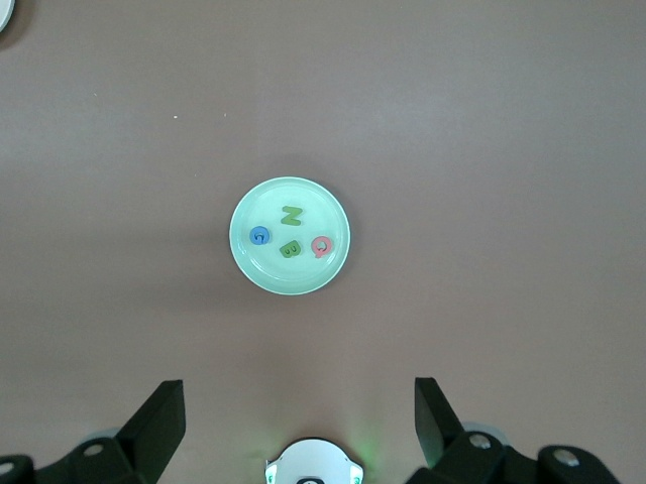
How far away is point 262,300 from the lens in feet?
2.28

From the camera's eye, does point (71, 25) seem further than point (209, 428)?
No

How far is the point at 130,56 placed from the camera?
24.35 inches

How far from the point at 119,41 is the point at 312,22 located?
30.8cm

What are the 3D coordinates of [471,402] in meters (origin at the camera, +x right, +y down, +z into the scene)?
(0.273, 0.298, 0.724)

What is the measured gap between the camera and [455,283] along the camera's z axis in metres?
0.68

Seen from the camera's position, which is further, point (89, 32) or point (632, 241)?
point (632, 241)

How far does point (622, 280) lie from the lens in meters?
0.67

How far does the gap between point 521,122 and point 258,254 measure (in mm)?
481

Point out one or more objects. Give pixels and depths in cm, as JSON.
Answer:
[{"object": "green plate", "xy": [294, 273], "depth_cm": 67.6}]

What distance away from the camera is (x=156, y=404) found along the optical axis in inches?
5.03

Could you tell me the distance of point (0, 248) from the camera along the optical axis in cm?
69.0

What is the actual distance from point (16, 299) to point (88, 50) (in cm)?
46.1

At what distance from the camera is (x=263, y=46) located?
0.61 metres

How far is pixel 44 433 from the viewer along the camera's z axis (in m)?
0.76

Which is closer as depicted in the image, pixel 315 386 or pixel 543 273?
pixel 543 273

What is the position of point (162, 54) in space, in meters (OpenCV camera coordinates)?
(-0.260, -0.301, 0.617)

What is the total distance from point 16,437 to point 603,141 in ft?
3.94
